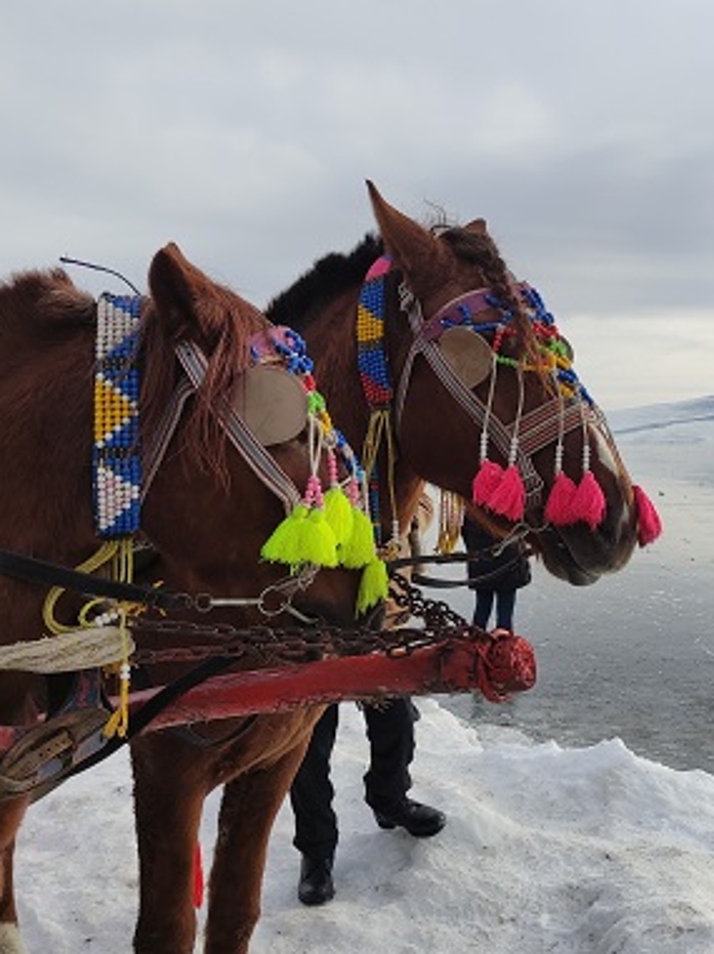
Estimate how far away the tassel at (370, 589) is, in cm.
156.0
